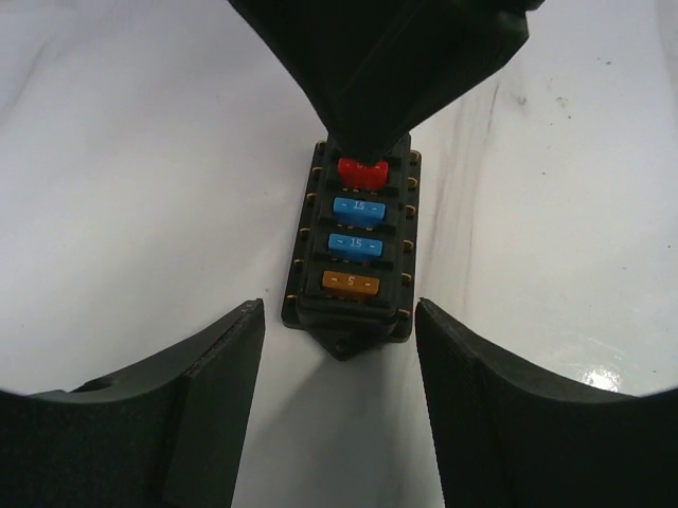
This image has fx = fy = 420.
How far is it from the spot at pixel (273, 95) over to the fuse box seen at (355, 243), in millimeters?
124 millimeters.
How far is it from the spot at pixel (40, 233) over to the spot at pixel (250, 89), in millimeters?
127 millimeters.
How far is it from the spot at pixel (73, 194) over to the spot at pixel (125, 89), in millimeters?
71 millimeters.
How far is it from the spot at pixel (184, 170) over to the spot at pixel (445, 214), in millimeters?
129 millimeters.
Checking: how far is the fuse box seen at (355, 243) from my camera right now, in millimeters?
147 millimeters.
